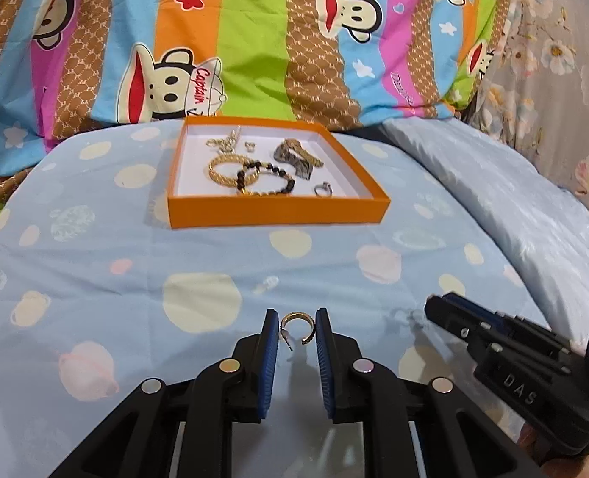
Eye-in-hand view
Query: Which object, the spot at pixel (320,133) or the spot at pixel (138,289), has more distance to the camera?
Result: The spot at pixel (320,133).
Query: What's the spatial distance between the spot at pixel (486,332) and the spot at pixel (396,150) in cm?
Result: About 43.8 cm.
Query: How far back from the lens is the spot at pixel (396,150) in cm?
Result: Somewhere near 46.9 cm.
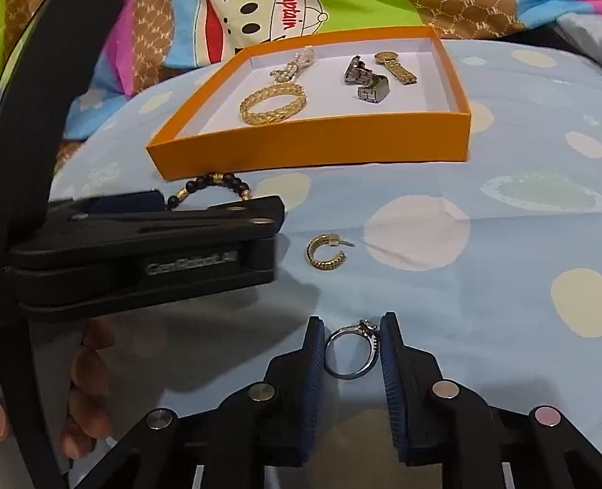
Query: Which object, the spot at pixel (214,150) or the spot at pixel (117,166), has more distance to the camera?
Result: The spot at pixel (117,166).
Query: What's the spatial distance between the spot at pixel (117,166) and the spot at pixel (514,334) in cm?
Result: About 33.7 cm.
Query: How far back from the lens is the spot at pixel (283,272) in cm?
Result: Somewhere near 15.4 cm.
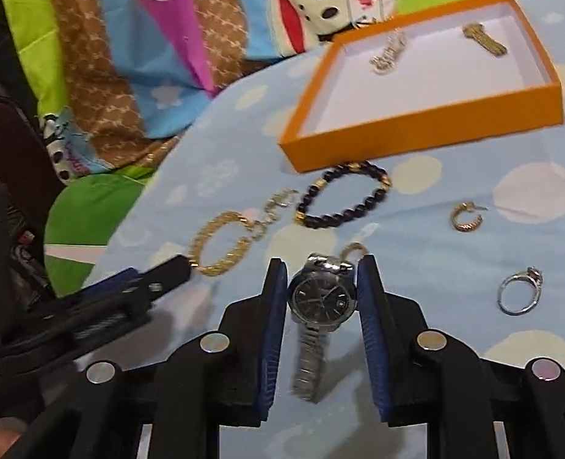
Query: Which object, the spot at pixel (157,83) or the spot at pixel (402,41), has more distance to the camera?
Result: The spot at pixel (157,83).
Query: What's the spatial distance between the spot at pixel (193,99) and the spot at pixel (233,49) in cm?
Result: About 14.7 cm.
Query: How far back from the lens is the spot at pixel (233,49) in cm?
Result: Somewhere near 60.1 cm.
